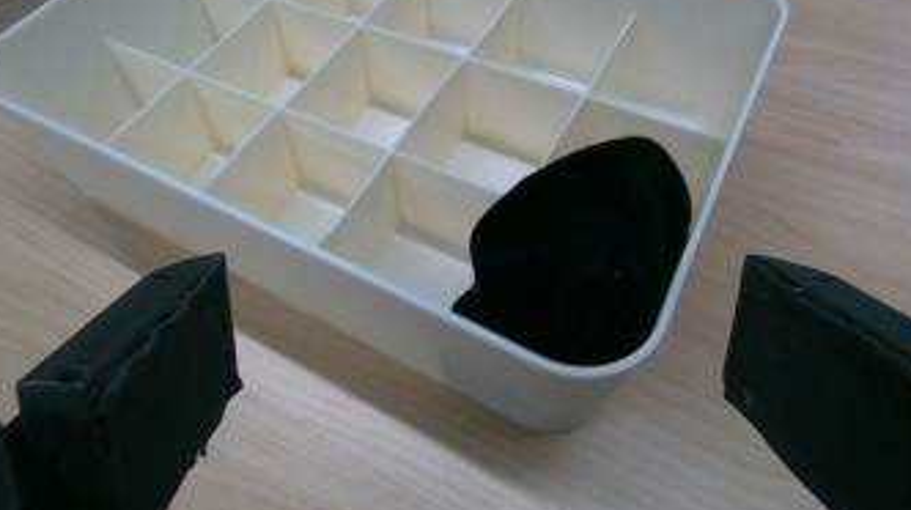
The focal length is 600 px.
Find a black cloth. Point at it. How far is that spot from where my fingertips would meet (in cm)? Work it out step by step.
Where the fingertips would meet: at (474, 278), depth: about 11.2 cm
Black cloth: at (580, 250), depth: about 18.8 cm
Forward = object depth - fingertip depth = 18.8 - 11.2 = 7.6 cm
Right of the fingertips: about 4.0 cm
Down from the fingertips: about -0.4 cm
Straight-line distance = sqrt(forward^2 + right^2 + down^2) = sqrt(7.6^2 + 4.0^2 + (-0.4)^2) = 8.6 cm
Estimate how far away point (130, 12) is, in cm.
30.4
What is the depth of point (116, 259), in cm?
28.2
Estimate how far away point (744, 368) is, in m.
0.089
